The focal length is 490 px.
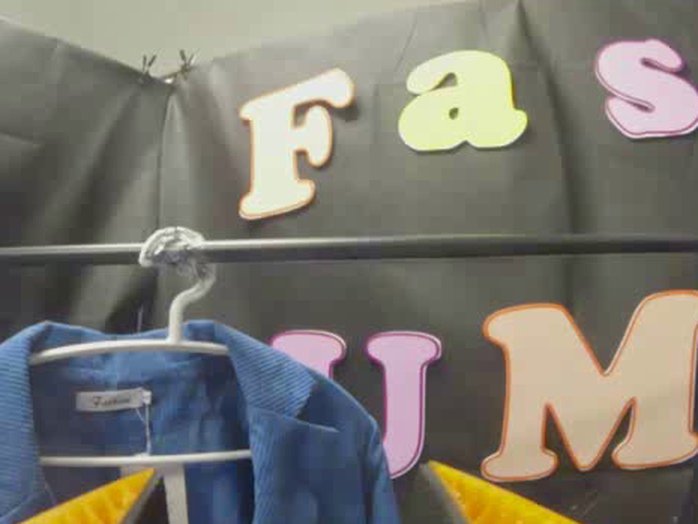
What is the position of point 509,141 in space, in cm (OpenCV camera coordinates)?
(28.4, -23.6, 77.9)

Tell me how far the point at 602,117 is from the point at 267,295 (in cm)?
70.9

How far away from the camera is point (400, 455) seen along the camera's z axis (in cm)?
69.2

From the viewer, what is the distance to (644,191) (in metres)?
0.66

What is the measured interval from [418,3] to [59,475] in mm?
1271

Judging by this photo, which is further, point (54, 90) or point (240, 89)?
point (240, 89)

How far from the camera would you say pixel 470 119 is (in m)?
0.82

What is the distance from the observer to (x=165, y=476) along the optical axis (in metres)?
0.28

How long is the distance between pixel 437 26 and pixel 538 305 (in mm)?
709

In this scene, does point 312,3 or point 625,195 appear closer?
point 625,195

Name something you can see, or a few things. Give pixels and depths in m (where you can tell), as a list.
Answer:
- black rail (377, 248): 0.339 m
- white hanger (141, 349)

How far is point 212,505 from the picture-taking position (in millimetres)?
292

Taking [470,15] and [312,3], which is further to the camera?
[312,3]

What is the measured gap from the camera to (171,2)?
1197 millimetres

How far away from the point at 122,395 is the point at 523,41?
96.5 cm

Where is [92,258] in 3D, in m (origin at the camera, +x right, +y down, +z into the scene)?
(-0.198, -0.004, 0.332)

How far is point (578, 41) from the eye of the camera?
78.1 cm

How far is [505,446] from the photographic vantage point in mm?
636
